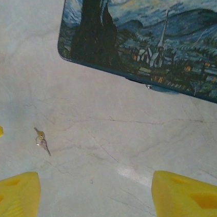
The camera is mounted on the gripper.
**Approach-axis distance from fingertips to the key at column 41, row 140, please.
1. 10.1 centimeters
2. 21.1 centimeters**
2

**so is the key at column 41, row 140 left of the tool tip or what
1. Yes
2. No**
1

